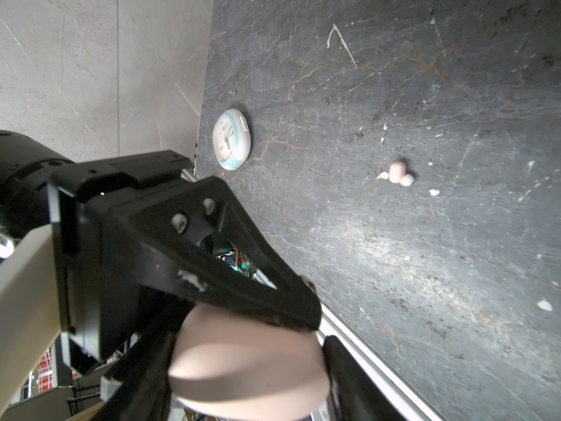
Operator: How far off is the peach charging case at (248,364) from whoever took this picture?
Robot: 3.0 inches
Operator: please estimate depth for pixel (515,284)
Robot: 9.0 inches
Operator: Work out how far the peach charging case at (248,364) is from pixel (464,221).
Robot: 9.9 inches
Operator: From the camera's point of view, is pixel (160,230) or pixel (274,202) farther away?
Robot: Pixel (274,202)
